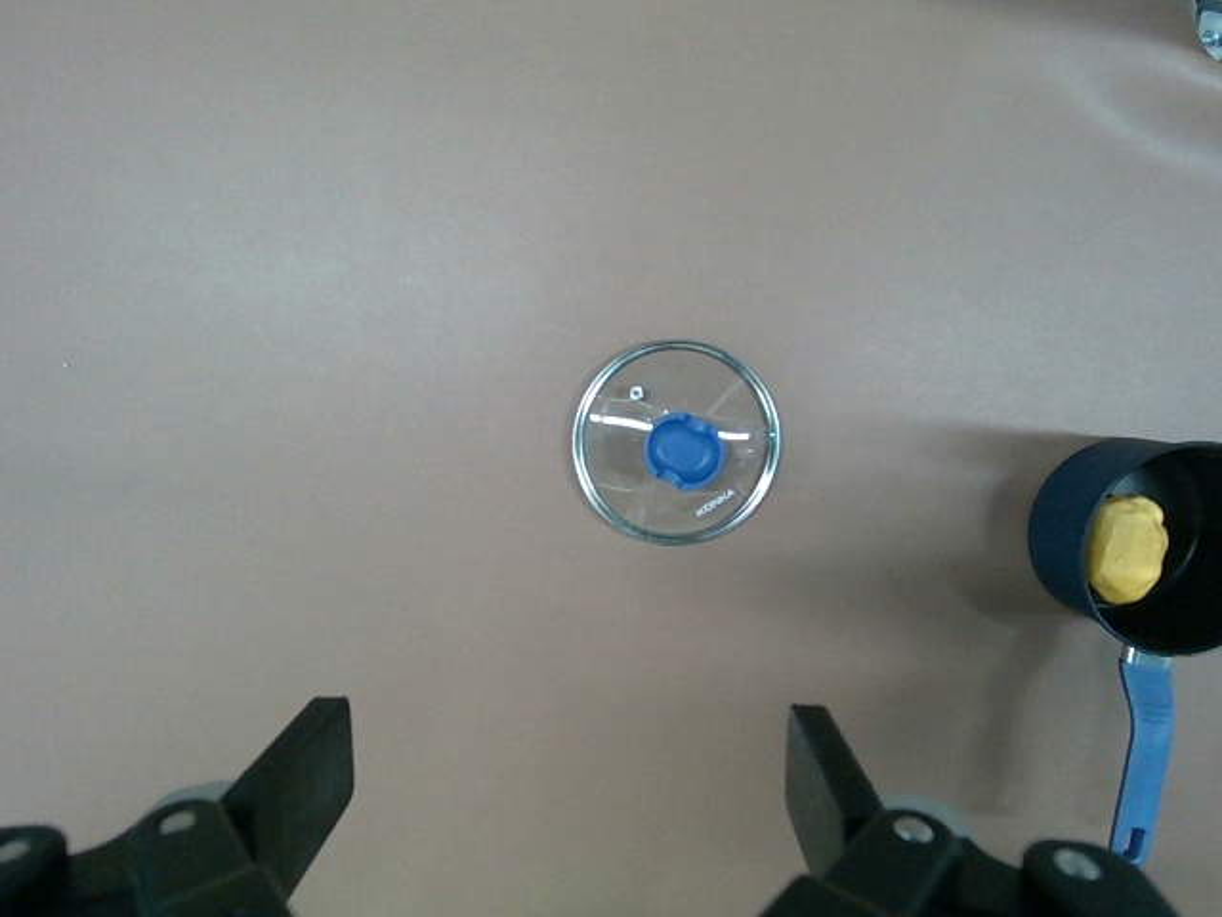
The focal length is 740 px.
Operator: Estimate the real-world distance between the pot at (x=1054, y=547) and the potato at (x=1127, y=547). [centimeters]
Robot: 5.7
Operator: What depth does the camera see the pot at, in centimeters?
Robot: 60.5
Operator: Could you tell me the width of the lid, in centimeters?
Robot: 17.4
Operator: distance from camera to the lid, in centimeters?
Robot: 57.7
